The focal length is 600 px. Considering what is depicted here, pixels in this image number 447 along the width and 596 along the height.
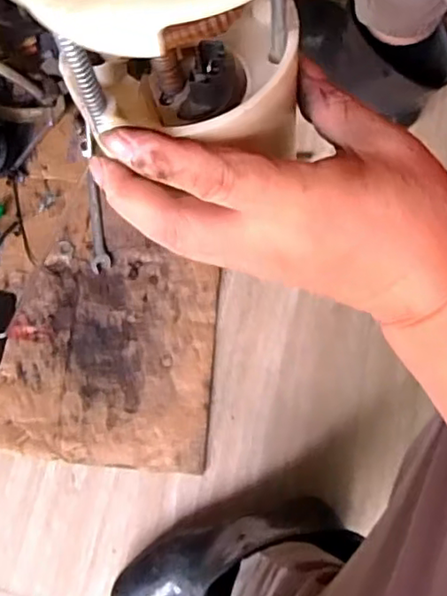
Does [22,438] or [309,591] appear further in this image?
[22,438]

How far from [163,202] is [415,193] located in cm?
9.9

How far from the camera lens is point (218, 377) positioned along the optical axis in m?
0.74

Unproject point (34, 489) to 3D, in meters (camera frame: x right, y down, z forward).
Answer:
(-0.221, 0.212, 0.749)

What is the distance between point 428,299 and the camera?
0.824 feet

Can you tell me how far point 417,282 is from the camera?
9.80 inches

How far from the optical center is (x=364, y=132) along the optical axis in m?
0.25

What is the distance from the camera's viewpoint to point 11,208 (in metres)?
0.77

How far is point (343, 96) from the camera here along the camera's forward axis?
254mm

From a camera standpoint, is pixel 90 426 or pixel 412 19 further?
pixel 90 426

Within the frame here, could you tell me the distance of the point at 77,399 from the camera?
0.75 meters

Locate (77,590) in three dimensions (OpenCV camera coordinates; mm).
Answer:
(-164, 311, 741)

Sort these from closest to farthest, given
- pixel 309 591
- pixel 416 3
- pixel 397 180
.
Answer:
pixel 397 180
pixel 309 591
pixel 416 3

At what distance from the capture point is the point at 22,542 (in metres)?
0.75

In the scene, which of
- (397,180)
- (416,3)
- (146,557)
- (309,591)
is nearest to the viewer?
(397,180)

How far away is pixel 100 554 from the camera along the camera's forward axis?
0.74m

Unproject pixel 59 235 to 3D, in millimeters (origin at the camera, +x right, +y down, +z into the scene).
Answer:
(-210, -84, 762)

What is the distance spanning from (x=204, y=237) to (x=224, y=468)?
53.7 cm

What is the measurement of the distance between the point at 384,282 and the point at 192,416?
0.51 metres

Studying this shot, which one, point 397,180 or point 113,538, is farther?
point 113,538

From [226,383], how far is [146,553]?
194 millimetres

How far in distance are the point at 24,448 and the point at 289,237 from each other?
600mm

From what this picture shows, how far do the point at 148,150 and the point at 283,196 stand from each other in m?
0.05
